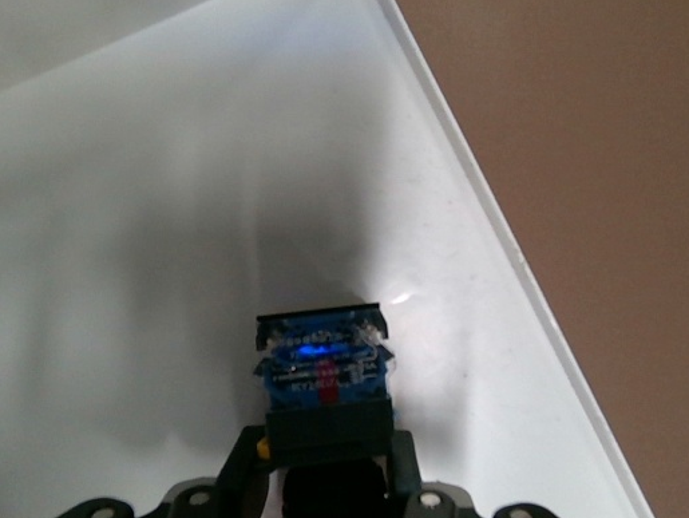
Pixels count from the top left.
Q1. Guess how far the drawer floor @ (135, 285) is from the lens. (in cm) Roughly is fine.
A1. around 16 cm

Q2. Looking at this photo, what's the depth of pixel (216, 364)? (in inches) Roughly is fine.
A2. around 6 in

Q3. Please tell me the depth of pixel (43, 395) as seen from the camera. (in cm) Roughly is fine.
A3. around 16 cm

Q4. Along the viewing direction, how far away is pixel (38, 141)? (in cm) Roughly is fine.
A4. around 16 cm

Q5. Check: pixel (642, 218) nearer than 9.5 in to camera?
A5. no

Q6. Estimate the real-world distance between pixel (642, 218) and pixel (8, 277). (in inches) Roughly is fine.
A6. around 13 in

